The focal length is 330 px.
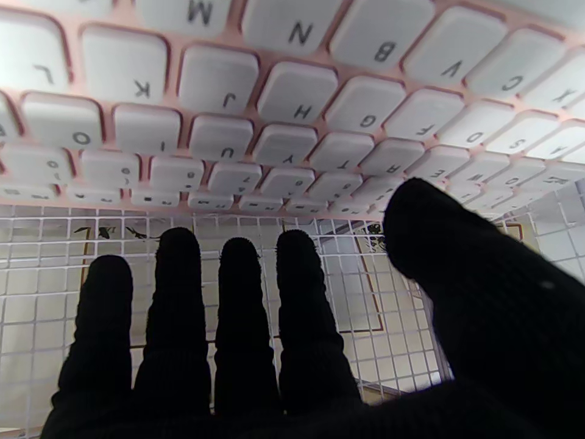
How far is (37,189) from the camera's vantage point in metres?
0.103

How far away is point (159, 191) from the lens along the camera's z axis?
105 millimetres

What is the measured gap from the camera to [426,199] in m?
0.082

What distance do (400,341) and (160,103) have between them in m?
0.410

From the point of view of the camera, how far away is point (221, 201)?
4.49 inches

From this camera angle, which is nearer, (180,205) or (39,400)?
(180,205)

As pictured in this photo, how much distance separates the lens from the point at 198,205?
11.6cm

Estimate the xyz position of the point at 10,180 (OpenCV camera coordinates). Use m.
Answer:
(-0.092, -0.013, 0.099)

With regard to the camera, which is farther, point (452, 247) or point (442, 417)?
point (452, 247)

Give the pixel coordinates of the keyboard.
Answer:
(247, 110)

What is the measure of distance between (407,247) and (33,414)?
356 millimetres

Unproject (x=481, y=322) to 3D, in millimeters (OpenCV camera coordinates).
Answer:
(33, 18, 62)

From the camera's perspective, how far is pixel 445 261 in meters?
0.073

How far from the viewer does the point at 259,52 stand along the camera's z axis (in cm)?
6.6

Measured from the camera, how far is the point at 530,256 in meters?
0.068

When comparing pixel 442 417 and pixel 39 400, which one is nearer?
pixel 442 417
